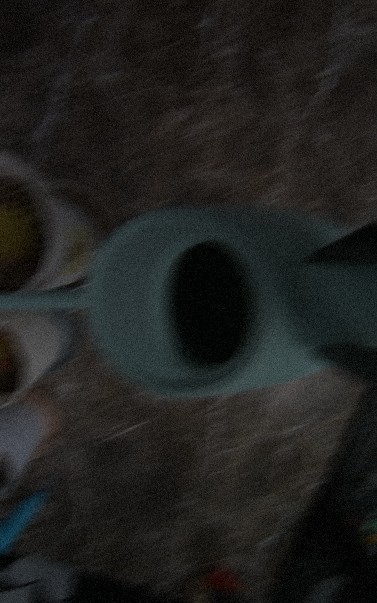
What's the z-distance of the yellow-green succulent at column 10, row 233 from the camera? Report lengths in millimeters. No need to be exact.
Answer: 267 millimeters
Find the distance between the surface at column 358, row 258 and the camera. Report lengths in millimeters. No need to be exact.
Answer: 70 millimeters
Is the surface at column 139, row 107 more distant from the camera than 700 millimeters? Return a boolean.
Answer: false
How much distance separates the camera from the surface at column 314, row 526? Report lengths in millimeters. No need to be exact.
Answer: 428 millimeters
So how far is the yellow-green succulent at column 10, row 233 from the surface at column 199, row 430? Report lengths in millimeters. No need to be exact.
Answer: 398 millimeters
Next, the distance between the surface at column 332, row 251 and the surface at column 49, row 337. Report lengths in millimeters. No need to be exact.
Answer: 348 millimeters
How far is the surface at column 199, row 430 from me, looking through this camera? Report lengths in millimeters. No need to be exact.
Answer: 416 millimeters
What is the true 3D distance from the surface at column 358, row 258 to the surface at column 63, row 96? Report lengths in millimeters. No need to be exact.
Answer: 460 millimeters
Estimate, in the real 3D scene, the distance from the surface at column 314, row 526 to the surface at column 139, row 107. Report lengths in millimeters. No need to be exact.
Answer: 755 millimeters
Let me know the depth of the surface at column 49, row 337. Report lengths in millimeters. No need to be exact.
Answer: 333 millimeters
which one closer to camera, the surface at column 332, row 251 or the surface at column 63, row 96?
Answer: the surface at column 332, row 251
